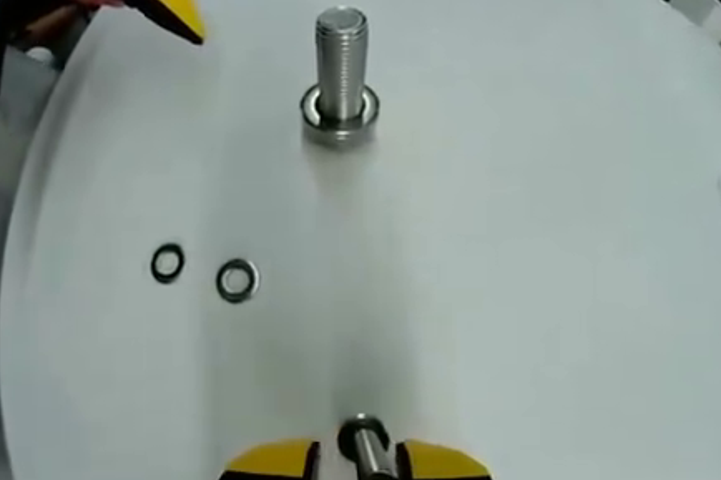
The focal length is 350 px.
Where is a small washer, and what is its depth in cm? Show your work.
Position in the image: (236, 269)
Endpoints: (237, 259), (237, 303)
Span in the image = 303 - 259 = 44 px
True span ≈ 1.9 cm
Depth = focal length * true span / span in the image = 350 * 1.9 / 44 = 15.1 cm
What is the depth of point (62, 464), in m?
0.127
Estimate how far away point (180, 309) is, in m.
0.145
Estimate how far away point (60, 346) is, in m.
0.141
